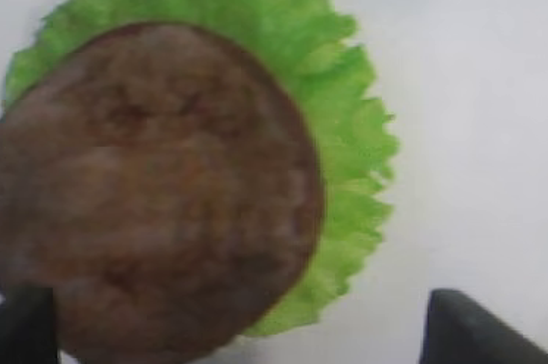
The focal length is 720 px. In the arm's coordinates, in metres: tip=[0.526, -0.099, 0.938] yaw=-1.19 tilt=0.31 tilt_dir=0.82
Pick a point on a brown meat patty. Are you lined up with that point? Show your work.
Brown meat patty: pixel (154, 184)
Where the gripper would land: (273, 268)
Error right in the picture ≈ -0.031 m
Error up in the picture ≈ 0.021 m
Picture right, in the arm's axes = (cos(yaw), sin(yaw)) = (cos(-1.19), sin(-1.19)) = (0.372, -0.928)
Picture up, in the arm's axes = (-sin(yaw), cos(yaw)) = (0.928, 0.372)
Move = error right × picture right + error up × picture up = -0.031 × (0.372, -0.928) + 0.021 × (0.928, 0.372) = (0.008, 0.037) m
Target = tip + move = (0.526, -0.099) + (0.008, 0.037) = (0.534, -0.062) m
Distance to move = √(0.008² + 0.037²) = 0.038 m
Lined up (within 0.02 m)? 0.038 ≥ 0.02, so no
